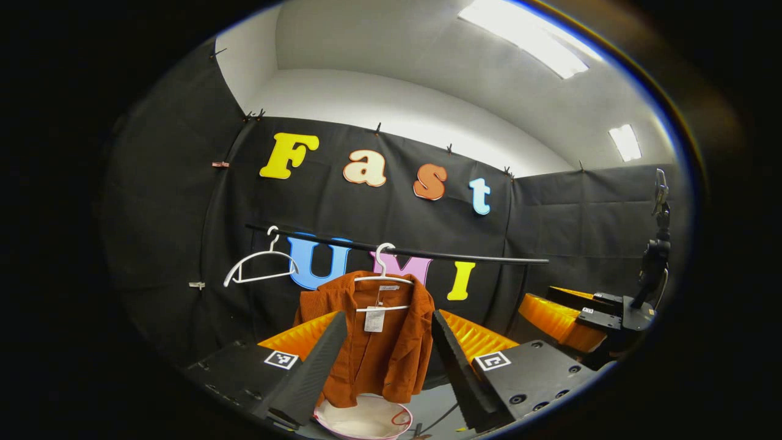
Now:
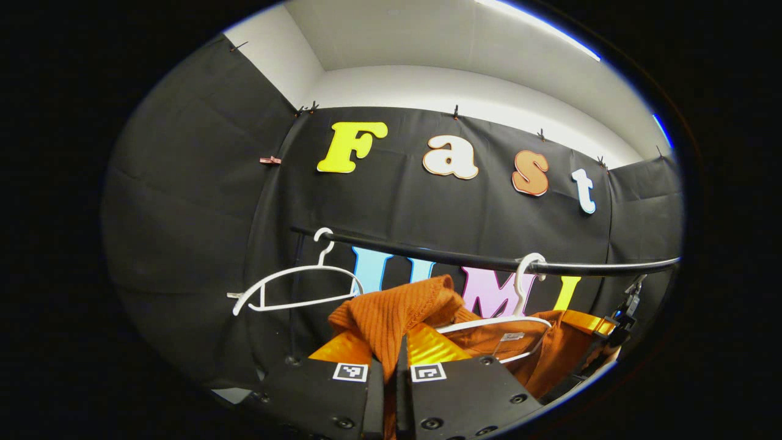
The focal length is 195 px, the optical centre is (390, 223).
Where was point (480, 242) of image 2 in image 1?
[383, 235]
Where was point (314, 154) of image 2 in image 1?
[257, 160]
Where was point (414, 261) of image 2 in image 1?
[334, 248]
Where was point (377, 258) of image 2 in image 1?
[306, 246]
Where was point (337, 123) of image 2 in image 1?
[279, 134]
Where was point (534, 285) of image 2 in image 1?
[430, 268]
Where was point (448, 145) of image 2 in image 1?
[365, 158]
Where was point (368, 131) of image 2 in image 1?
[303, 143]
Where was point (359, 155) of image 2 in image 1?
[294, 164]
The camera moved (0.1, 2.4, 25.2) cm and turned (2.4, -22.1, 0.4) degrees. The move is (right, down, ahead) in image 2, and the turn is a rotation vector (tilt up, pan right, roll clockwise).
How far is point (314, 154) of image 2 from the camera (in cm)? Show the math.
In image 1: (257, 160)
Lens distortion: too large to triangulate
Depth ≈ 84.2 cm
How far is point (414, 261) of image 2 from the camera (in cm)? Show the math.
In image 1: (334, 248)
Lens distortion: small
Corrected for the turn = (334, 248) rotated by (-2.4, 22.1, -0.4) degrees = (411, 256)
Shift in y = 256 - 261 = -5 px, too small to triangulate
Depth ≈ 68.5 cm
